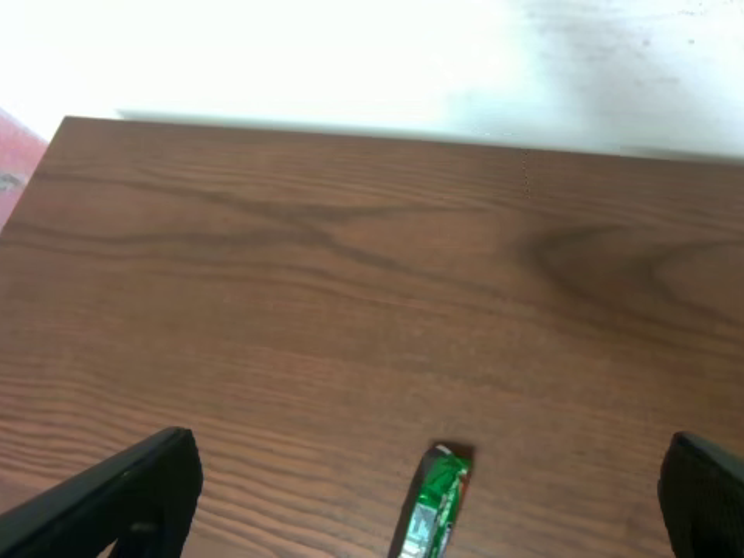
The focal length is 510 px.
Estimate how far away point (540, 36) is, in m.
0.37
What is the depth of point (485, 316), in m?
0.39
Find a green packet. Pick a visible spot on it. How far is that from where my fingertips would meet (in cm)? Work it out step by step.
Where the fingertips would meet: at (420, 457), depth ≈ 9.5 cm
Green packet: at (433, 501), depth ≈ 32.1 cm
Forward = object depth − fingertip depth = 32.1 − 9.5 = 22.6 cm
Right of the fingertips ≈ 0.6 cm
Down from the fingertips ≈ 10.8 cm
Distance = √(forward² + right² + down²) = √(22.6² + 0.6² + 10.8²) = 25.1 cm
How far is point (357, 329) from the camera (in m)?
0.40
